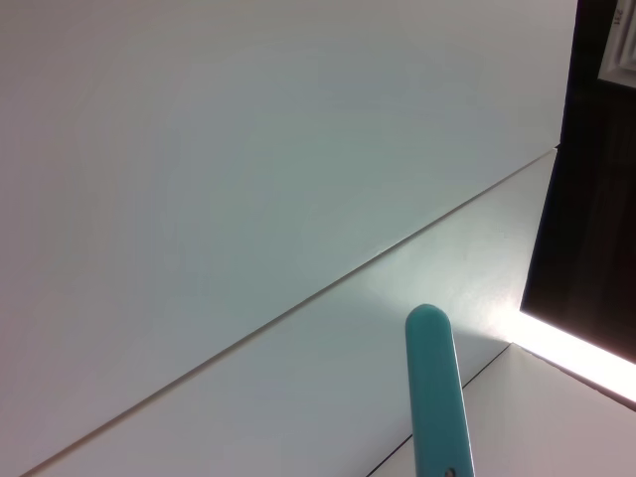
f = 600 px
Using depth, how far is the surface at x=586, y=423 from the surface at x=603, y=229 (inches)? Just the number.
83.8
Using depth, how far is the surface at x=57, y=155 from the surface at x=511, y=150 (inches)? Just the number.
24.2
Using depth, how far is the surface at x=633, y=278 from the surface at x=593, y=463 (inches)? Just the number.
88.0
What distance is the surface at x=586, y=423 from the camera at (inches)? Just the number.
38.0
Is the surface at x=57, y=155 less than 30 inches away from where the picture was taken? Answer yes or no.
yes
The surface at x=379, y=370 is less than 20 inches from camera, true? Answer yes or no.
no
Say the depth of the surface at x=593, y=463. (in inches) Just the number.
35.6
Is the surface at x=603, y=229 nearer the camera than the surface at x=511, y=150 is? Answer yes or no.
no
